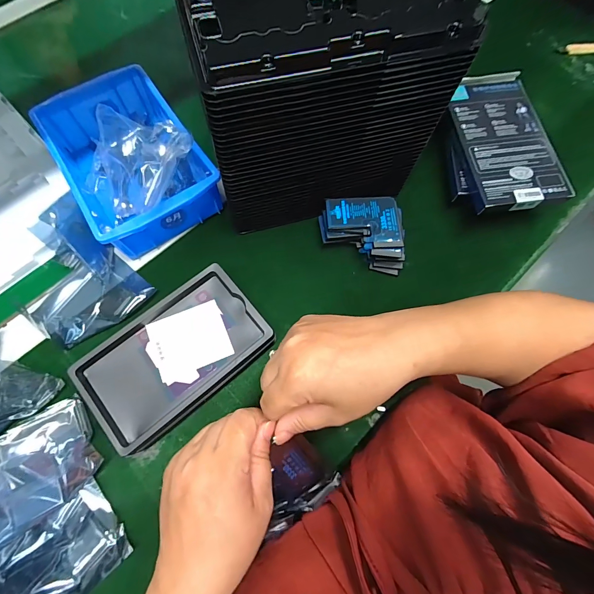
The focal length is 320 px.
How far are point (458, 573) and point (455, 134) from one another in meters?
0.40

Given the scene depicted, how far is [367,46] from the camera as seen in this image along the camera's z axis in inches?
8.66

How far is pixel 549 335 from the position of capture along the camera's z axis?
0.25 m

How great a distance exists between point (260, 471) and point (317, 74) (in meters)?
0.27

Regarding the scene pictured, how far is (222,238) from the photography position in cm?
37.0

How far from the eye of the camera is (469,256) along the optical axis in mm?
369

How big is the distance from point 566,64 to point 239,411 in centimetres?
64.4

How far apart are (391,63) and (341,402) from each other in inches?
9.29

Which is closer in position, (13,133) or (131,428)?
(131,428)

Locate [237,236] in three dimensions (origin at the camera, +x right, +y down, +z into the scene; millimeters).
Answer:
(-70, -70, 371)

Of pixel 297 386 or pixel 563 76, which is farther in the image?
pixel 563 76

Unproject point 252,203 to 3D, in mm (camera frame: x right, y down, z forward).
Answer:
(-52, -106, 364)

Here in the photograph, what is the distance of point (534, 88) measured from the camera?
463 millimetres

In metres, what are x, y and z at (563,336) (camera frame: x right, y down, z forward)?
(0.200, 0.030, 0.250)

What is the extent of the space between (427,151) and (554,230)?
0.572ft

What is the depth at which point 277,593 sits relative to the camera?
205 mm

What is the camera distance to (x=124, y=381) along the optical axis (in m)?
0.29

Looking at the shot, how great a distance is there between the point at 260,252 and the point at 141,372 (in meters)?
0.17

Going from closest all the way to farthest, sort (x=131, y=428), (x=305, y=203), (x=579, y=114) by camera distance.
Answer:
(x=131, y=428)
(x=305, y=203)
(x=579, y=114)

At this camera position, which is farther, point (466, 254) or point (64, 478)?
point (466, 254)

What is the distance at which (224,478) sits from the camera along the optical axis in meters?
0.20

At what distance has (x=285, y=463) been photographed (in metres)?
0.25

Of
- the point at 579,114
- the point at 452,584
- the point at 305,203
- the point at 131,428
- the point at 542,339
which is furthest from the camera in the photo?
the point at 579,114
